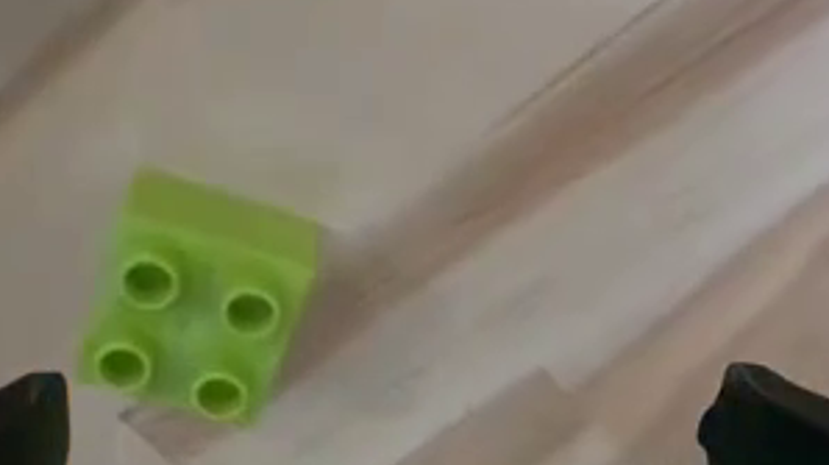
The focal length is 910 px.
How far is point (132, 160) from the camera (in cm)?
15.0
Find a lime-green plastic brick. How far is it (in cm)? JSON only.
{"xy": [212, 268], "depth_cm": 13.8}
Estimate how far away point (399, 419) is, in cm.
17.4
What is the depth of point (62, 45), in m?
0.142
